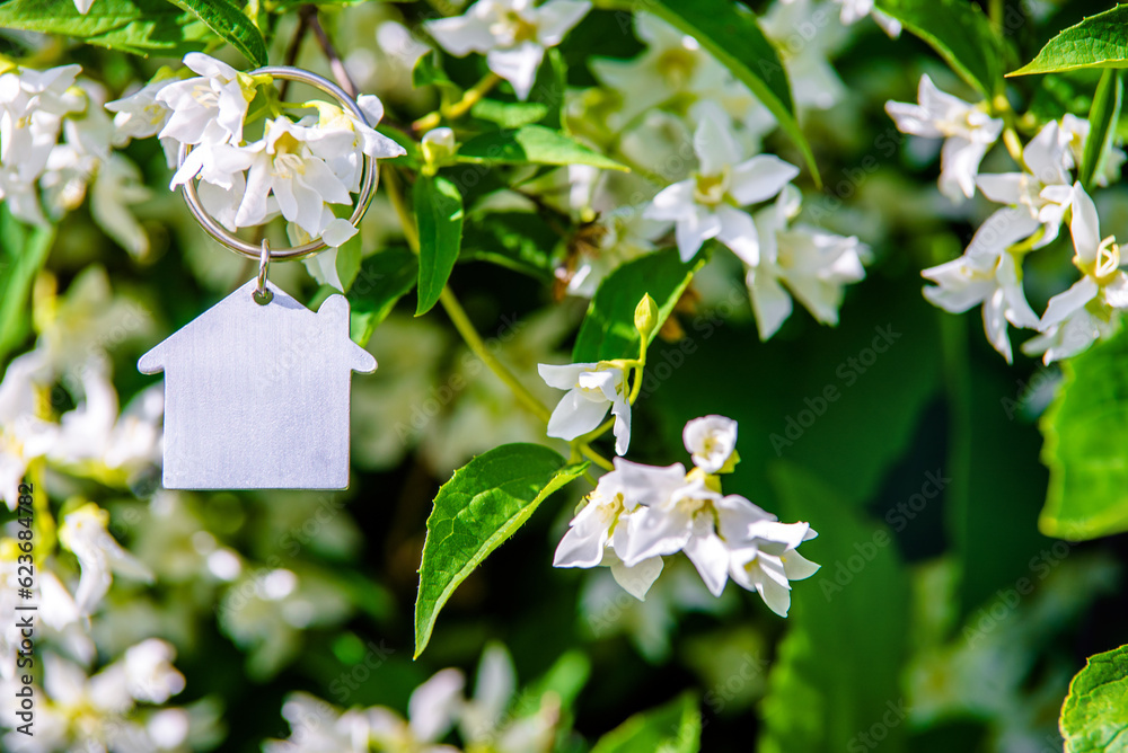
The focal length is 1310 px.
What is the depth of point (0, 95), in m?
0.236
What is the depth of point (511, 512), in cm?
22.0
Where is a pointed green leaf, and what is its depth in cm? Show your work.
Position in the image: (481, 519)
Opposite edges: (415, 654), (539, 446)
Span in the image = sqrt((539 - 415)^2 + (654 - 446)^2) = 242 px
Physical span ≈ 4.0 cm
Distance from the camera = focal length * physical span / span in the image = 1310 * 4.0 / 242 = 21.7 cm
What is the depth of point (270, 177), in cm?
21.2
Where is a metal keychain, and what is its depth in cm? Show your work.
Position in the image: (263, 368)
Opposite edges: (239, 486), (317, 77)
Span in the image = sqrt((317 - 239)^2 + (486 - 77)^2) = 416 px
Physical span ≈ 6.9 cm
Distance from the camera = focal length * physical span / span in the image = 1310 * 6.9 / 416 = 21.7 cm
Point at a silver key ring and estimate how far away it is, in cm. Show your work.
Position in the image: (316, 241)
Opposite edges: (230, 248), (347, 95)
Span in the image = sqrt((347 - 230)^2 + (248 - 95)^2) = 193 px
Physical span ≈ 3.3 cm
Distance from the camera = focal length * physical span / span in the image = 1310 * 3.3 / 193 = 22.4 cm
